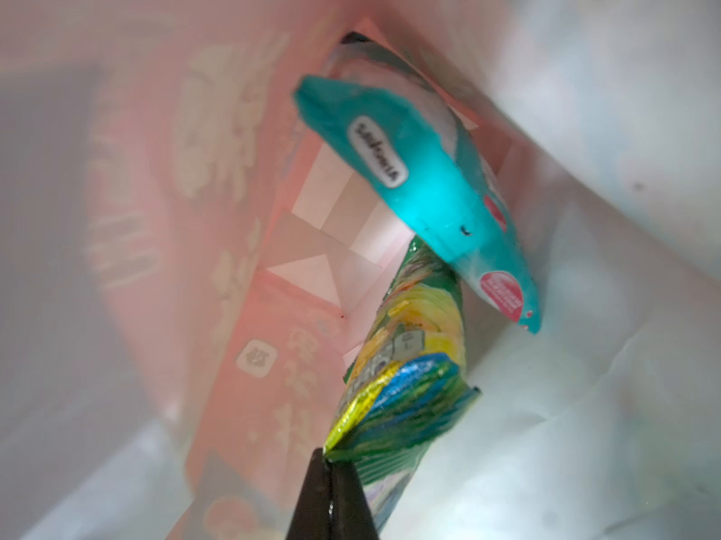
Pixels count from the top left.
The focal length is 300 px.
Q1. Depth to the green-yellow packet @ (410, 374), please. Answer in mm. Roughly is fine.
A1. About 82 millimeters.

Q2. Tell me how far into the scene the point at (304, 490) sits, measured from the camera. Answer in mm. Roughly is fine.
A2. About 71 millimeters.

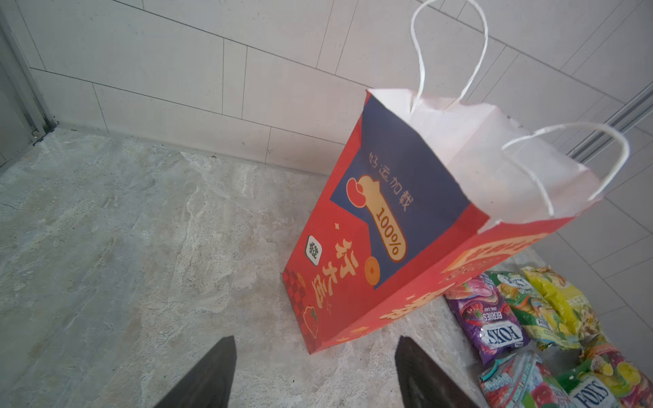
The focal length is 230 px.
Q3. Depth to the bag @ (388, 247), please. Answer in mm. Roughly is fine.
A3. About 156 millimeters.

Q4. Tell me how far into the scene the point at (447, 354) sits, measured from the camera. Answer in mm. Roughly is fine.
A4. About 341 millimeters.

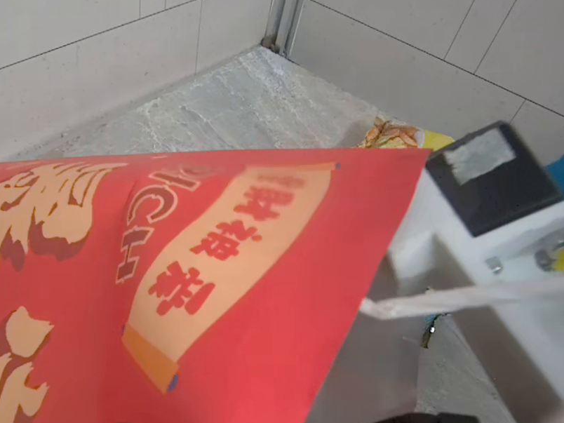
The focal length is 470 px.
Q5. Depth to the point at (183, 123), please. Answer in mm. Roughly is fine.
A5. About 517 millimeters.

Q6. Tell me how far into the scene the point at (490, 199) sits, measured from the camera. Answer in mm. Roughly is fine.
A6. About 163 millimeters.

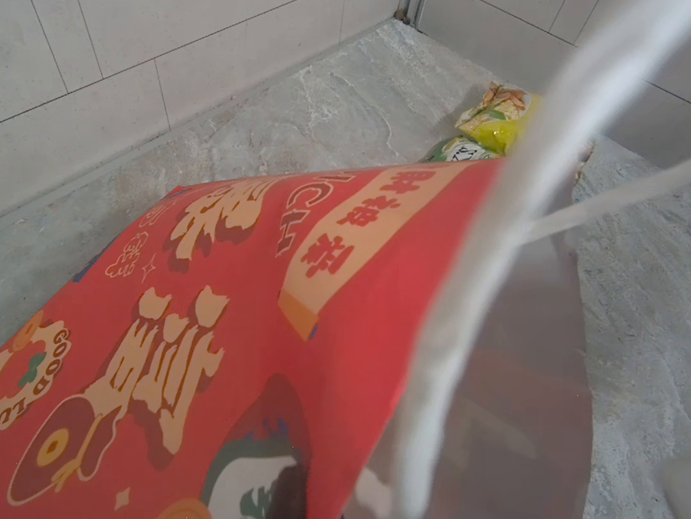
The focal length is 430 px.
Q7. Depth to the point at (633, 370), please. Answer in mm. Roughly is fine.
A7. About 401 millimeters.

Q8. Tell me how far into the scene the point at (62, 142) sits, measured from the camera. Answer in mm. Roughly is fine.
A8. About 418 millimeters.

